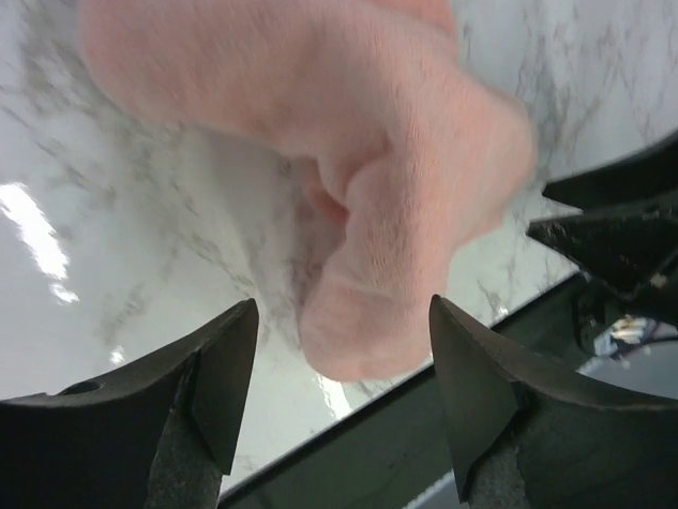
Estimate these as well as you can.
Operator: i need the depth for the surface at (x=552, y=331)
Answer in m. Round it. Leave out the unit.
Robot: 0.43
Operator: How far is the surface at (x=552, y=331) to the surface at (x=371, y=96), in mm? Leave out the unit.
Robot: 374
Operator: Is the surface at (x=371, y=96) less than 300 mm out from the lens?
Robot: Yep
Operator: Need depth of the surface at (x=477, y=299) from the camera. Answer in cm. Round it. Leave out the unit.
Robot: 37
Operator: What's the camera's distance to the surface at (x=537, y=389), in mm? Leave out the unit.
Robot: 72
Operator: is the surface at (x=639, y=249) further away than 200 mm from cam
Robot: Yep
